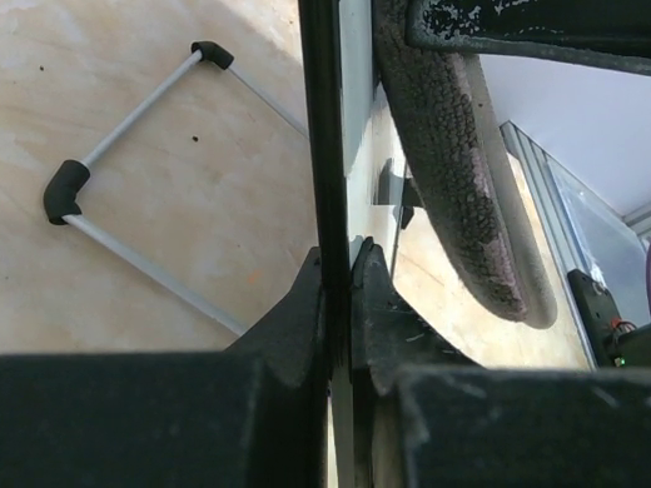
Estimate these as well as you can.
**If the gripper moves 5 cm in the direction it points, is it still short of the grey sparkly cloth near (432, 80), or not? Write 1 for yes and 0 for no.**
0

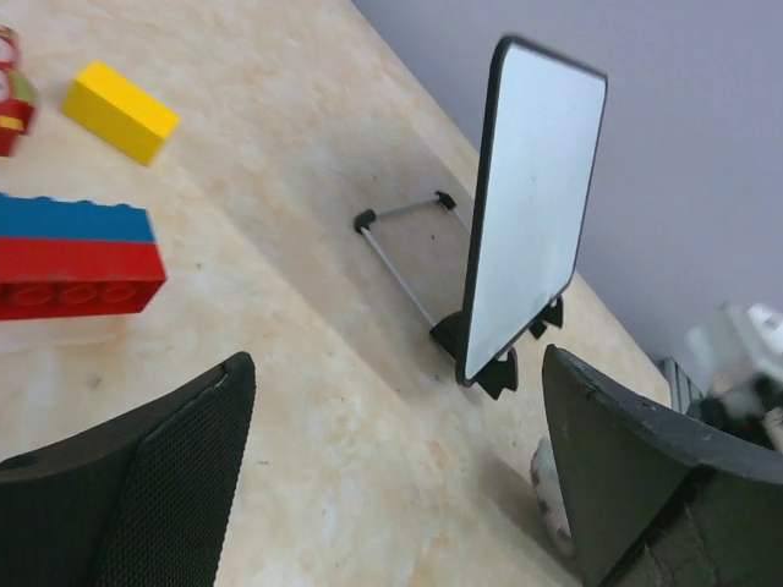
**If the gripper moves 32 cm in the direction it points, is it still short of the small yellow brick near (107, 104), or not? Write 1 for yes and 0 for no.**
0

